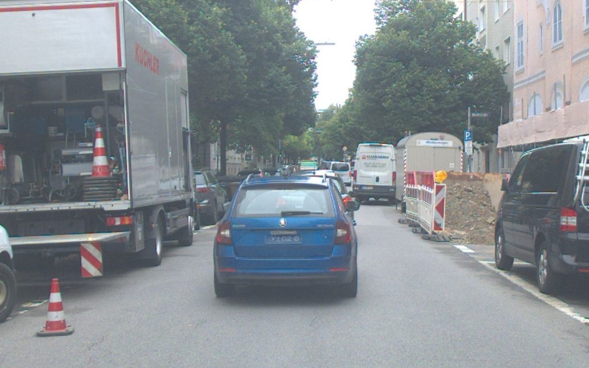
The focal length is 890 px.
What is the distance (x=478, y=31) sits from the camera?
49.2 meters

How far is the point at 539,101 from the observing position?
112 feet

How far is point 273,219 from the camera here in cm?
991

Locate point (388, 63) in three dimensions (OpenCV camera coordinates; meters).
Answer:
(4.81, -5.86, 44.97)

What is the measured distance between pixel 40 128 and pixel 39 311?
17.3ft

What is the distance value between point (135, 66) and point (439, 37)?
34578mm

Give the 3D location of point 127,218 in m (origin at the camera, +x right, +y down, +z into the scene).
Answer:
(-2.39, 0.47, 12.81)

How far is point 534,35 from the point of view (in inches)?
1375

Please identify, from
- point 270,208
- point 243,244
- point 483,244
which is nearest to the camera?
point 243,244

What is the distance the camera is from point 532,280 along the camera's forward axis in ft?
41.6

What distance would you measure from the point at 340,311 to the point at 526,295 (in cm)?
293

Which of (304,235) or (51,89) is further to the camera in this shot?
(51,89)

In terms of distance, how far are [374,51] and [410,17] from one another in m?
2.83

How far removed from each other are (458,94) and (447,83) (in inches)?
54.9

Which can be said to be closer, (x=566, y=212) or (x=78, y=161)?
(x=566, y=212)

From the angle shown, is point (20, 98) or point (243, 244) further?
point (20, 98)

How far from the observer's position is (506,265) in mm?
14490

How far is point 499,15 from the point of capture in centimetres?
4954

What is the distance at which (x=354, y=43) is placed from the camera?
158ft

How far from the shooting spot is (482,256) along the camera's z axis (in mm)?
16703

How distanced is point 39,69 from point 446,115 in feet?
115

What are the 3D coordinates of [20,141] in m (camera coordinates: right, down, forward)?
(-4.30, -0.64, 14.12)

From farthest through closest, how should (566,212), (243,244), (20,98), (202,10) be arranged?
(202,10) > (20,98) > (566,212) > (243,244)
